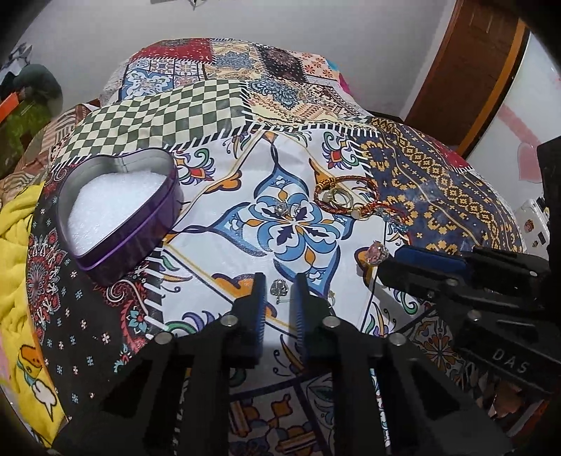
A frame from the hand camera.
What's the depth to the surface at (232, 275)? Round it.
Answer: ~12 centimetres
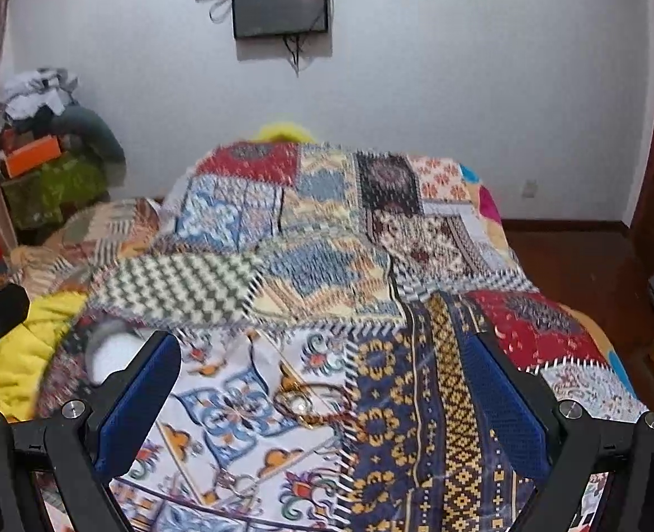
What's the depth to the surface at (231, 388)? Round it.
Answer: ~32 centimetres
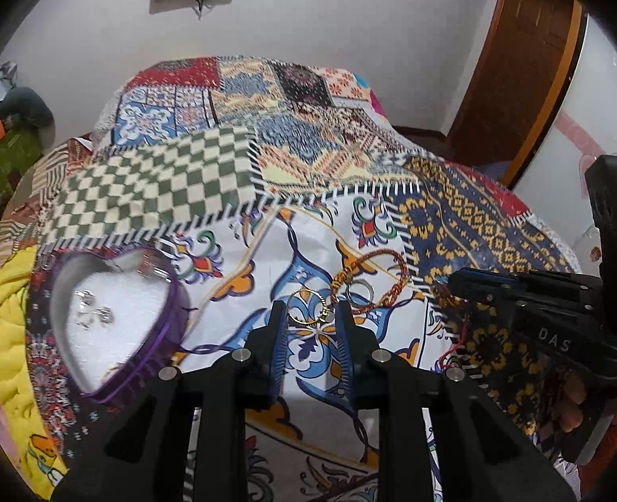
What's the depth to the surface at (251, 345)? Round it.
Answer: ~9 centimetres
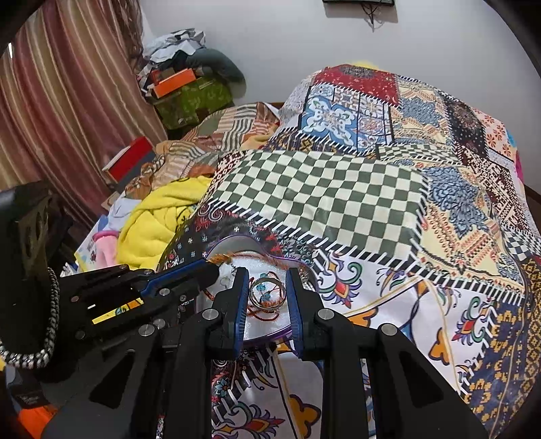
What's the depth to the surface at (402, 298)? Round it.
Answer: ~13 centimetres
